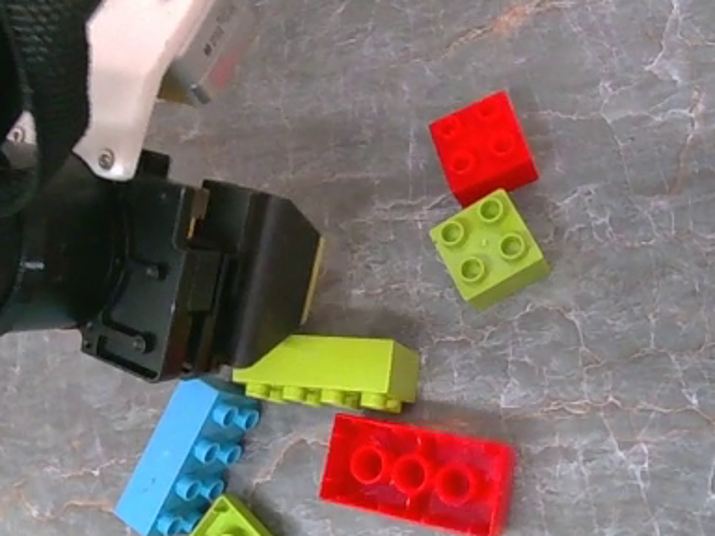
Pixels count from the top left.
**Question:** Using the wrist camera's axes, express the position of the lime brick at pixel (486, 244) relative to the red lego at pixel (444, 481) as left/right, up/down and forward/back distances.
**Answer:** 0.018 m right, 0.082 m up, 0.015 m forward

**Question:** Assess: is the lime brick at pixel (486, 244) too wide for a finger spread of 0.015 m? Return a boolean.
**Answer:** True

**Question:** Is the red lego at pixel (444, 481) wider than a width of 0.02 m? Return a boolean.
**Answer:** True

